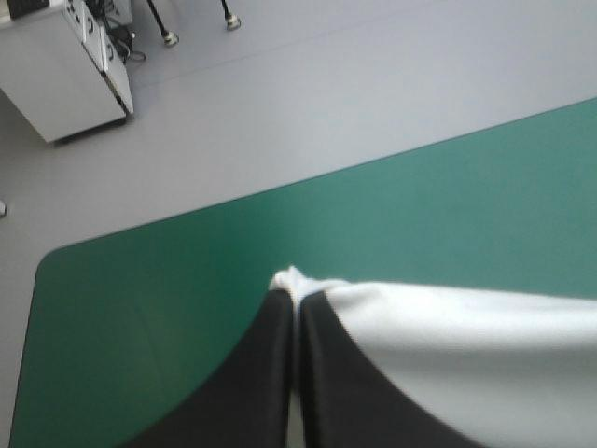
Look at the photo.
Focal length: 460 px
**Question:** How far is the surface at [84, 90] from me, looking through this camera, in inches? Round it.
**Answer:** 57

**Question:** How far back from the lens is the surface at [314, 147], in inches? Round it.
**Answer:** 51

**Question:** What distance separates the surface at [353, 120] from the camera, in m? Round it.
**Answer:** 1.34

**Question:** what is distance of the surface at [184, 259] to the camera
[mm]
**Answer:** 647

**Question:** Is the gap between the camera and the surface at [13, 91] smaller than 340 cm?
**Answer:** Yes

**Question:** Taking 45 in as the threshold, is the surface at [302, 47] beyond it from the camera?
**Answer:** Yes

